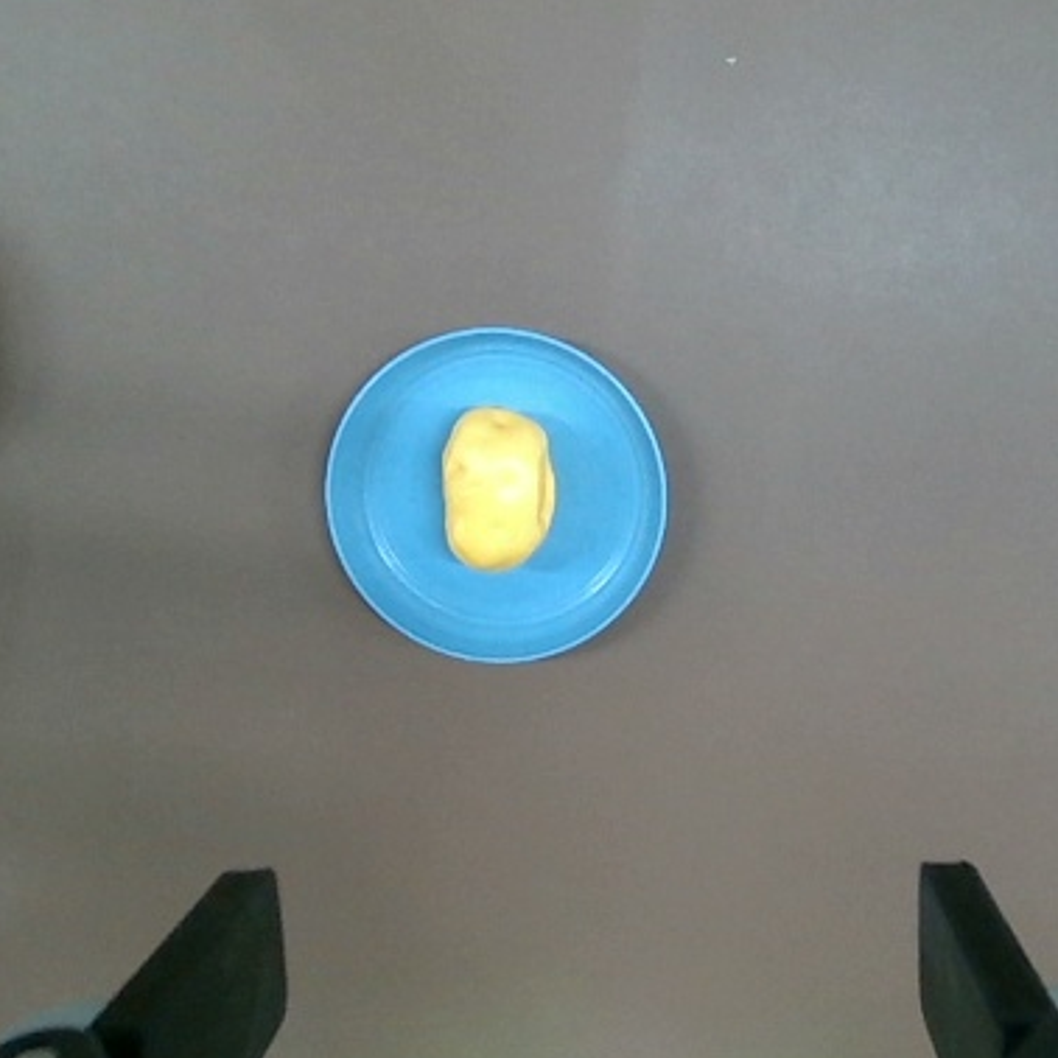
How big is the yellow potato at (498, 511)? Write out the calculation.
True span ~ 9.0 cm
Edge pixels: (498, 410), (498, 569)
Span in the image = 569 - 410 = 159 px
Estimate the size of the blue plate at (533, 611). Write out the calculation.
True span ~ 20.0 cm
Edge pixels: (326, 495), (664, 495)
Span in the image = 664 - 326 = 338 px
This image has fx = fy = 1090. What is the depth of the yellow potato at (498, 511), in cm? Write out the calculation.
Depth = focal length * true span / span in the image = 1090 * 9.0 / 159 = 61.7 cm
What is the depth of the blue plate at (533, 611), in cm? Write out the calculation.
Depth = focal length * true span / span in the image = 1090 * 20.0 / 338 = 64.5 cm
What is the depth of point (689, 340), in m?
0.644
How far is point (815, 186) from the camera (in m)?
0.628
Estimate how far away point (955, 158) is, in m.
0.626
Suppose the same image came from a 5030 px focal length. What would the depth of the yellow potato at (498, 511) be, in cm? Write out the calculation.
Depth = focal length * true span / span in the image = 5030 * 9.0 / 159 = 284.7 cm
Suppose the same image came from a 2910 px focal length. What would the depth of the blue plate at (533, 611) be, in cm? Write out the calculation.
Depth = focal length * true span / span in the image = 2910 * 20.0 / 338 = 172.2 cm
